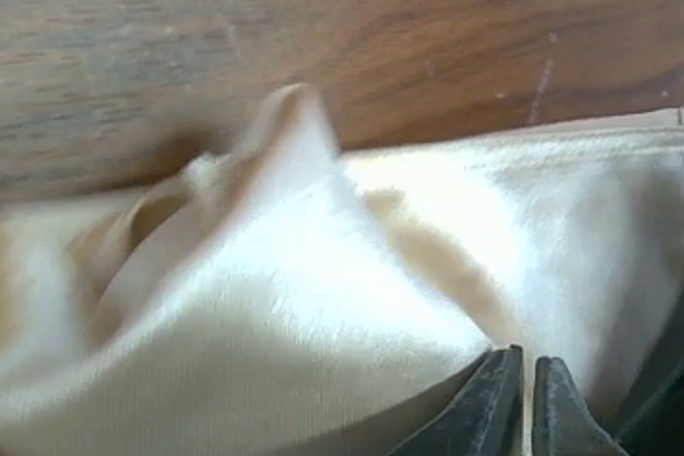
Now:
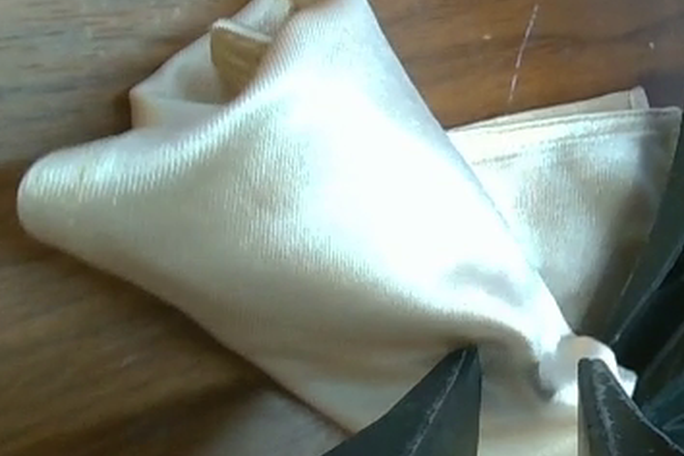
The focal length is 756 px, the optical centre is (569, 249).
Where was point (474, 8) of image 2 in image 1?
[487, 67]
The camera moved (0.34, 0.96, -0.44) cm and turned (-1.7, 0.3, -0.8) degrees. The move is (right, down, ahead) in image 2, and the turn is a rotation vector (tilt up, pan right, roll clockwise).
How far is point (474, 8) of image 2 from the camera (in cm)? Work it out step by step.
Same point in image 1: (487, 67)
Lens distortion: small
With the camera's turn undone = (487, 67) rotated by (1.7, -0.3, 0.8) degrees = (485, 42)
Parallax in y = 42 - 8 = 34 px
Pixels from centre = 42 - 249 = -207 px
Depth = (focal length * move down - pixels from centre * move ahead) / parallax = (756 * 0.96 - (-207) * (-0.44)) / 34 = (725.76 - 91.08) / 34 = 634.68 / 34 = 18.7 cm
